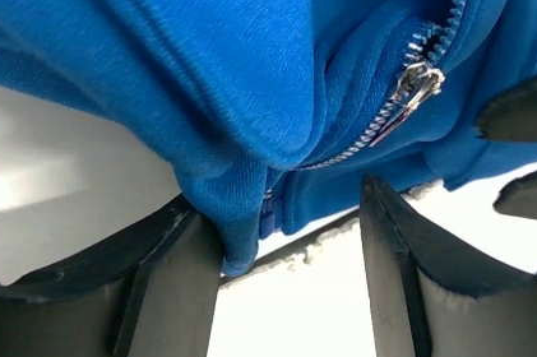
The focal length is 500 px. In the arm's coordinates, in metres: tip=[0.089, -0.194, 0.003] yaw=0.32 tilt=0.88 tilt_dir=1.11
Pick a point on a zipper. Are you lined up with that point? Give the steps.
Zipper: at (420, 79)
Going straight down, the gripper lands at: (288, 180)
Error right in the image ≈ 0.021 m
Error up in the image ≈ 0.033 m
Image right, in the arm's axes = (cos(yaw), sin(yaw)) = (cos(0.32), sin(0.32)) = (0.949, 0.315)
Image up, in the arm's axes = (-sin(yaw), cos(yaw)) = (-0.315, 0.949)
Move = error right × image right + error up × image up = 0.021 × (0.949, 0.315) + 0.033 × (-0.315, 0.949) = (0.010, 0.038) m
Target = tip + move = (0.089, -0.194) + (0.010, 0.038) = (0.099, -0.156) m
Distance to move = √(0.010² + 0.038²) = 0.039 m
Lined up (within 0.02 m)? 0.039 ≥ 0.02, so no
